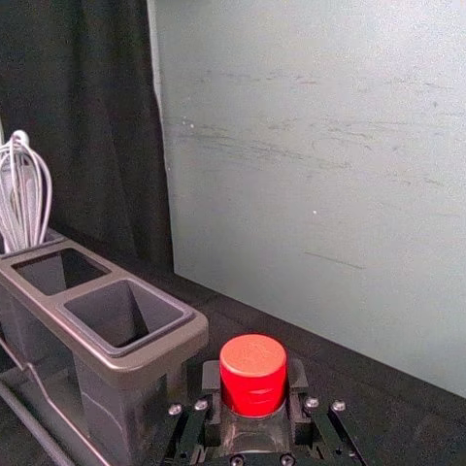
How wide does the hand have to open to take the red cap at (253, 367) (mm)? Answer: 24
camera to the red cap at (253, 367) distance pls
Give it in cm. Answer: 13.2
